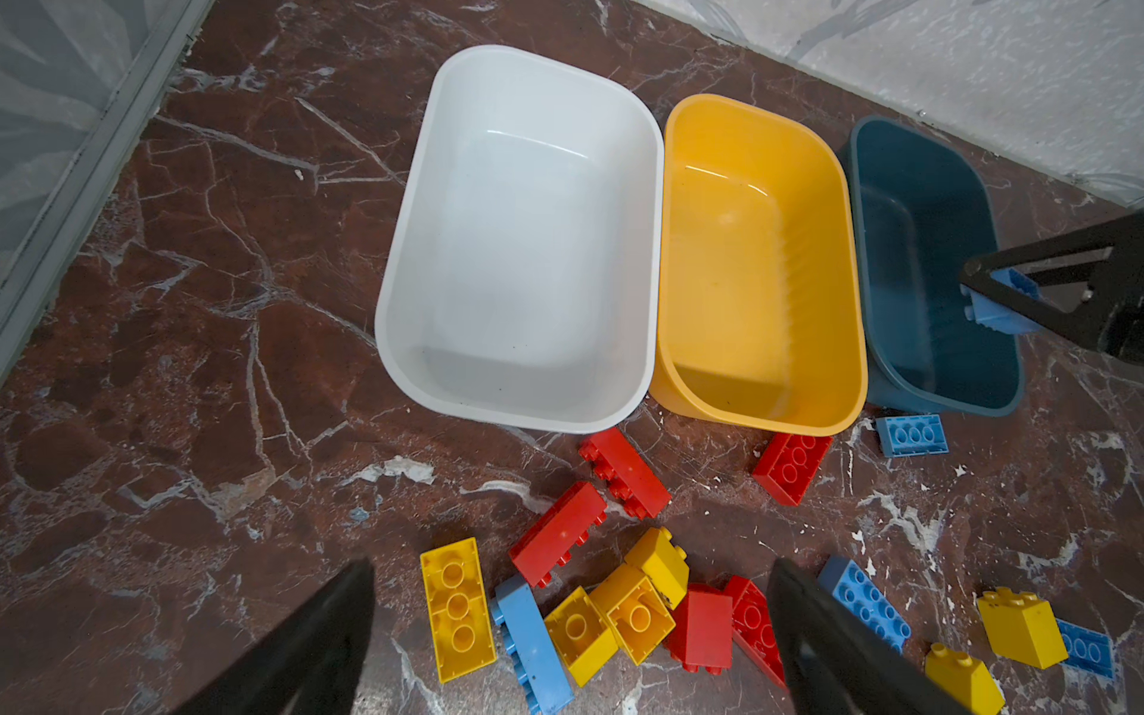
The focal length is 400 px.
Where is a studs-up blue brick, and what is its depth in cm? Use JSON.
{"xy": [514, 609], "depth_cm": 23.2}
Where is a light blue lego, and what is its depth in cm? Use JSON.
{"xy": [986, 314], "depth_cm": 26.8}
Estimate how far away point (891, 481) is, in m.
0.352
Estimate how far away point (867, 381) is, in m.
0.287
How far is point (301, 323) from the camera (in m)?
0.268
